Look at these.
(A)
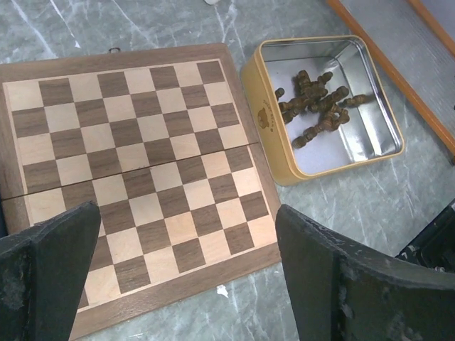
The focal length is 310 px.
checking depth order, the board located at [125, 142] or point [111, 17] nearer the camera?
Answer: Pretty sure it's the board located at [125, 142].
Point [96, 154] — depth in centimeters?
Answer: Roughly 31.3 centimeters from the viewpoint.
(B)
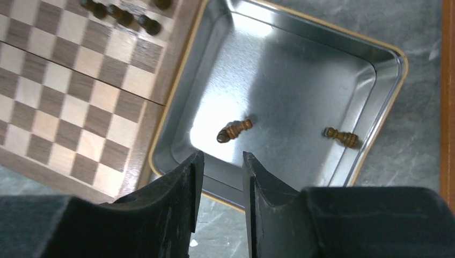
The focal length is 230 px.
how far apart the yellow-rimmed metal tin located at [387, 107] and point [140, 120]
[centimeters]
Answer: That's roughly 23.7 centimeters.
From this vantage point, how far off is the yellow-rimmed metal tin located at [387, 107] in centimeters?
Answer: I'd estimate 19.1 centimeters.
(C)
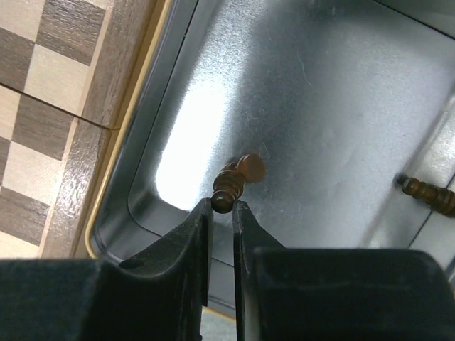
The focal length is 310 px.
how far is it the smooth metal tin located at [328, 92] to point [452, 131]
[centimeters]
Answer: My estimate is 7.8 centimeters.
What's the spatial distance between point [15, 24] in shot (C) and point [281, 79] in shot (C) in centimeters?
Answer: About 14.5 centimeters, straight-line.
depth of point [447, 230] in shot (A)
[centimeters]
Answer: Looks like 49.1 centimeters.
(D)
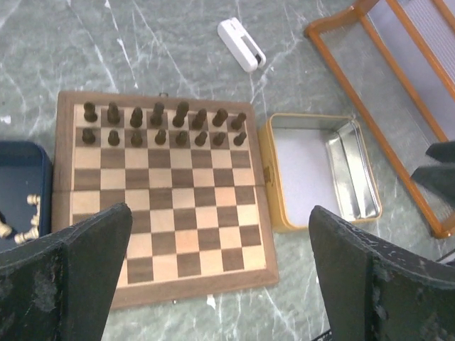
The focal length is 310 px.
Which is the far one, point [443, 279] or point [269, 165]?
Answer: Looks like point [269, 165].
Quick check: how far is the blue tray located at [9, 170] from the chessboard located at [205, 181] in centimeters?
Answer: It's about 25.1 centimeters.
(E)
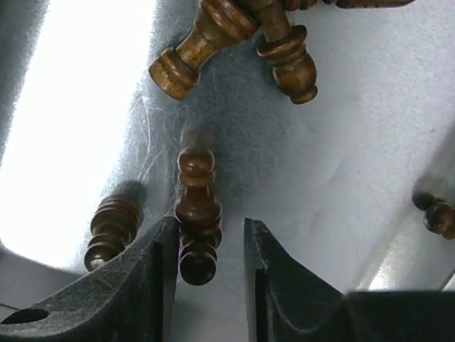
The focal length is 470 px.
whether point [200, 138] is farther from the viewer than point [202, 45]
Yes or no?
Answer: Yes
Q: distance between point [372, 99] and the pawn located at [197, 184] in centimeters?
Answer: The distance is about 6.3 centimeters.
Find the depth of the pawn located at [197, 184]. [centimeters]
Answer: Roughly 14.8 centimeters.
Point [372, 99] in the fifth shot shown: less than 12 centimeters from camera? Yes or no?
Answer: No
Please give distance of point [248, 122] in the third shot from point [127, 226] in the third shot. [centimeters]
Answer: Around 10.1 centimeters, point to point.
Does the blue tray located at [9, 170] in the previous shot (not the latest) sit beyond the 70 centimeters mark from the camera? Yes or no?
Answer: No
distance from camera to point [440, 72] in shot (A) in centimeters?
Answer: 59.4 centimeters.
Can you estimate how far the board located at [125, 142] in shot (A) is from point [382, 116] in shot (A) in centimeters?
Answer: Estimated: 36.6 centimeters.
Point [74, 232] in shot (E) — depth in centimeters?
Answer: Somewhere near 17.0 centimeters.
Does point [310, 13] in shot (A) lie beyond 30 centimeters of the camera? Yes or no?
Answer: Yes
